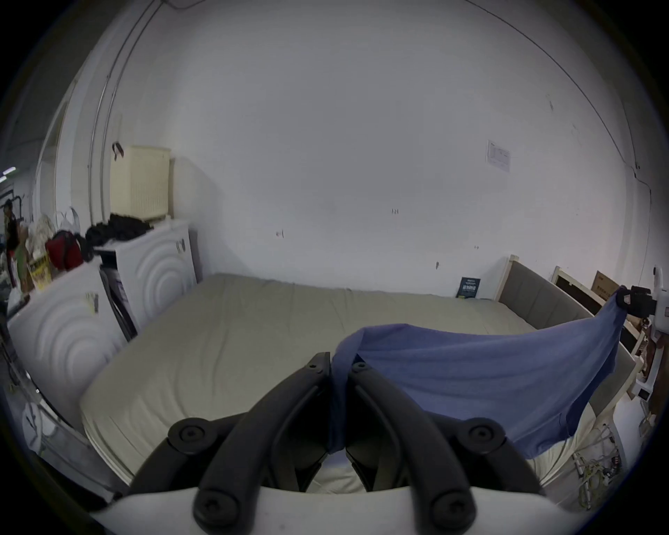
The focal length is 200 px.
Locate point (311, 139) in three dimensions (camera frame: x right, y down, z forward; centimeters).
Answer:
(-12.7, -70.8, 93.3)

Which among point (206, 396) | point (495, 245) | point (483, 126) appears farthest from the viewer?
point (495, 245)

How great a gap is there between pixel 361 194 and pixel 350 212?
0.122 metres

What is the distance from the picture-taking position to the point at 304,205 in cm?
107.3

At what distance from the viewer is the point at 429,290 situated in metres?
1.143

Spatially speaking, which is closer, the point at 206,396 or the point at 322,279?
the point at 206,396

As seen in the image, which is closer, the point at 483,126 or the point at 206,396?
the point at 206,396

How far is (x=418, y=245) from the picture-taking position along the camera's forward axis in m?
1.065

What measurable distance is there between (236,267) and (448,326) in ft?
4.427

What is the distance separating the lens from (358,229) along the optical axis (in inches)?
42.51

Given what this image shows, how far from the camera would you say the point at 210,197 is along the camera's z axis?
112.3 centimetres

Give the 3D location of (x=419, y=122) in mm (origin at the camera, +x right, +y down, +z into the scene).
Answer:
(462, -792, 819)

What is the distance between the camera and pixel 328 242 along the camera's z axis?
3.707ft

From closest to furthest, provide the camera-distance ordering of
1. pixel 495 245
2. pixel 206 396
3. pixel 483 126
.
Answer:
pixel 206 396
pixel 483 126
pixel 495 245

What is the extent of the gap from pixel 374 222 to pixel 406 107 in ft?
2.275

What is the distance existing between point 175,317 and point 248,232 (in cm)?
68.3

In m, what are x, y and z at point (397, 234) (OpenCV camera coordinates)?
(0.352, -0.190, 1.059)

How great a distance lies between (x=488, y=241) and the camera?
3.234 ft

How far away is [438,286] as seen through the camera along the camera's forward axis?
3.699 feet

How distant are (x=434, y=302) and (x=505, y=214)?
73.9cm

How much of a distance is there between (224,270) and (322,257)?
749 mm

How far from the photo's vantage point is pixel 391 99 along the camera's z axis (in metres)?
0.790
